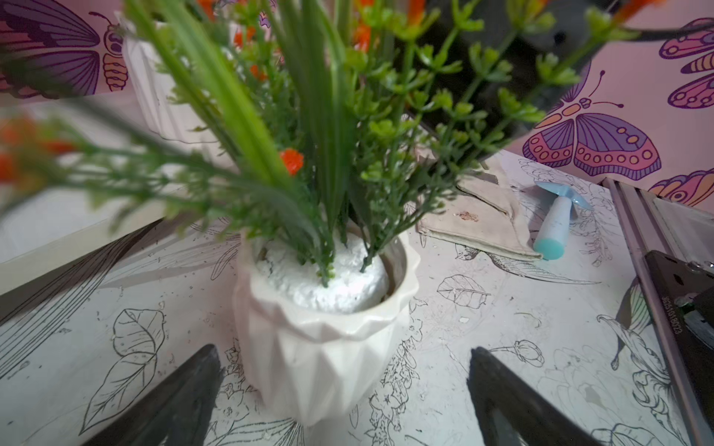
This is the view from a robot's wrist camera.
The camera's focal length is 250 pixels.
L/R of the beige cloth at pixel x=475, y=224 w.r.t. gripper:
right
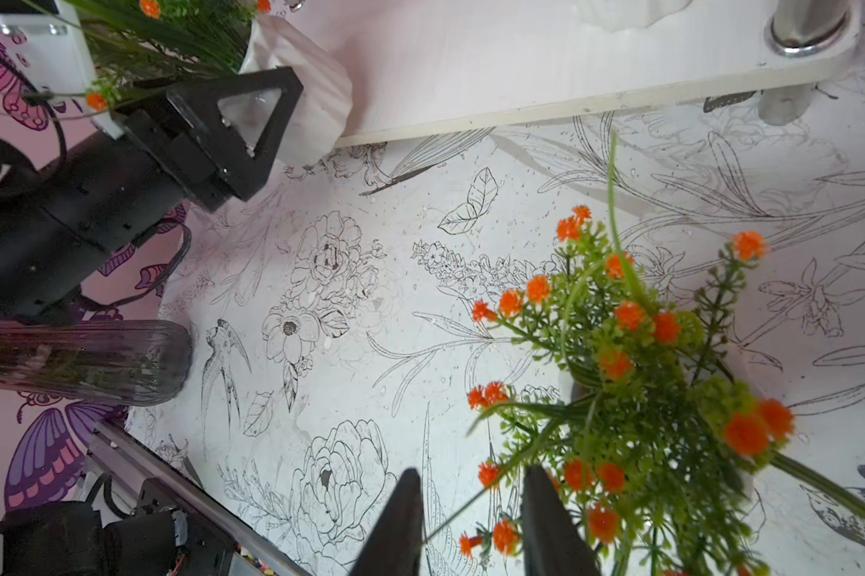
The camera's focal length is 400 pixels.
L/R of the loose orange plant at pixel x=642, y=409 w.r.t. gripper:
right
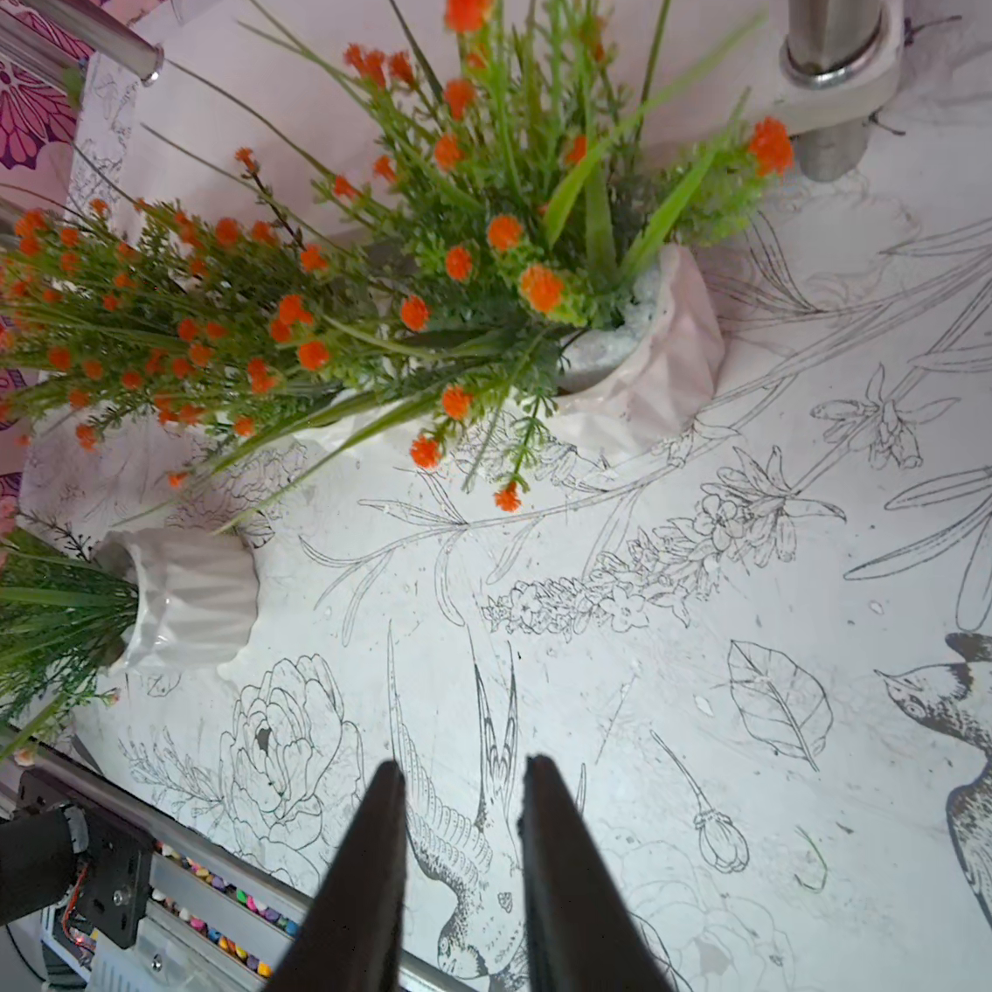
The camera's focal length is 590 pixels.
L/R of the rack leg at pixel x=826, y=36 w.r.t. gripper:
right
